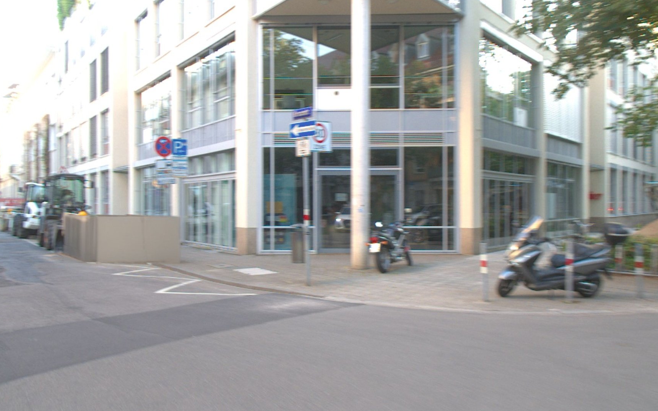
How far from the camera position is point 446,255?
17647mm

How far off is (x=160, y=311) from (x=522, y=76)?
58.8ft

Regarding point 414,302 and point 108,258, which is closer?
point 414,302

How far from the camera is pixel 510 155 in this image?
20.7m

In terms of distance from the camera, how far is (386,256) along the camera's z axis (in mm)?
14005

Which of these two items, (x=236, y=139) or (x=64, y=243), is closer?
(x=236, y=139)

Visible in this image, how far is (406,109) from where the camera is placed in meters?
19.6

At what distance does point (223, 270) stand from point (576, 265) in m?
8.16

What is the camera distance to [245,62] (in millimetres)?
17951

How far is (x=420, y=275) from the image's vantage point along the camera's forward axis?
535 inches

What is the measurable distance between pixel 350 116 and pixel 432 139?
8.16 feet

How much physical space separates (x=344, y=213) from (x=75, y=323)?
412 inches

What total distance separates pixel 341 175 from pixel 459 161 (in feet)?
11.3

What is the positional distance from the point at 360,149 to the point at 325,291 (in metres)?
3.97

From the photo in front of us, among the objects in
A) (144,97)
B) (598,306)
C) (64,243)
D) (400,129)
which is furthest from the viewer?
(144,97)

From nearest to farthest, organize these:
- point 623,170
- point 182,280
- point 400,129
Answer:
1. point 182,280
2. point 400,129
3. point 623,170

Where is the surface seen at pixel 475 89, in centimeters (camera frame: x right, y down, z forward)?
(419, -317, 1772)

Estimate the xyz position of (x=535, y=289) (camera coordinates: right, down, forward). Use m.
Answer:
(3.55, 1.38, 10.62)

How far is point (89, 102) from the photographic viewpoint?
124ft

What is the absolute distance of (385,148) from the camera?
17865 millimetres

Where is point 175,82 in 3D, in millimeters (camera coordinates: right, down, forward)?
(-5818, -4463, 23406)

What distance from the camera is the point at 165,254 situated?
16.7 m

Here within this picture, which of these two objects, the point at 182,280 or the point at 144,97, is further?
the point at 144,97
